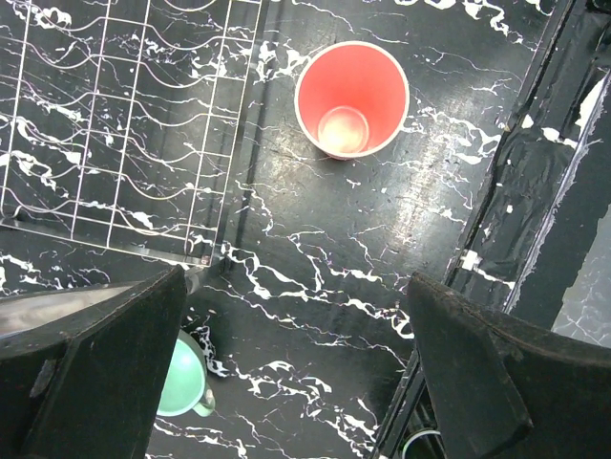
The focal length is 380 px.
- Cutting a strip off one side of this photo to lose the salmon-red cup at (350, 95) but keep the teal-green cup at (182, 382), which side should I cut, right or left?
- right
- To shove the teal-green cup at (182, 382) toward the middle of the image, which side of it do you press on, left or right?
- left
